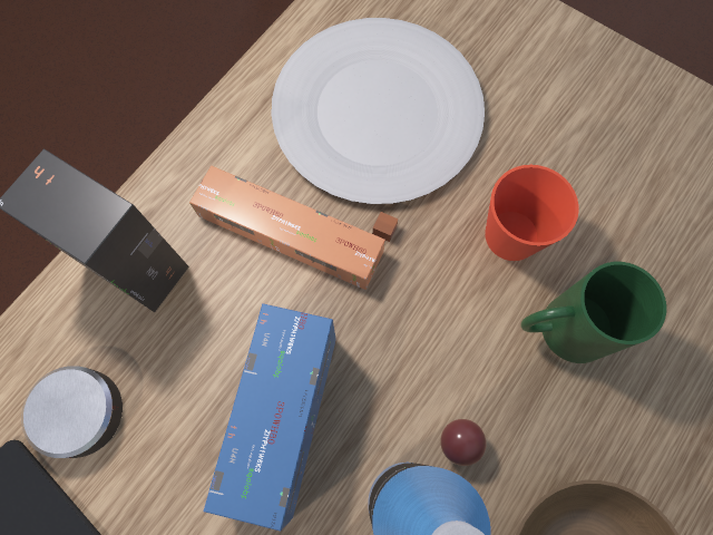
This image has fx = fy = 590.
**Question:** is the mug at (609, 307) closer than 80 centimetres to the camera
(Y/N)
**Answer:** Y

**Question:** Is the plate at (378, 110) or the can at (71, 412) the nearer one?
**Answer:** can

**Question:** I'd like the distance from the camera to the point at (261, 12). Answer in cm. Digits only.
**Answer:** 168

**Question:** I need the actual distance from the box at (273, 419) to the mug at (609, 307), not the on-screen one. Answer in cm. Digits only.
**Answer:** 35

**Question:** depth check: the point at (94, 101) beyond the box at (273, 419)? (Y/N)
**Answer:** Y

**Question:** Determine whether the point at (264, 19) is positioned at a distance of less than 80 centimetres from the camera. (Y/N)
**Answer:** N

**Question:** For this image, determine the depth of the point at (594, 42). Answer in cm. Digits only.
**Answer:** 72

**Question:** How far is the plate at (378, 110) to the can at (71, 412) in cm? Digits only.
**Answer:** 45

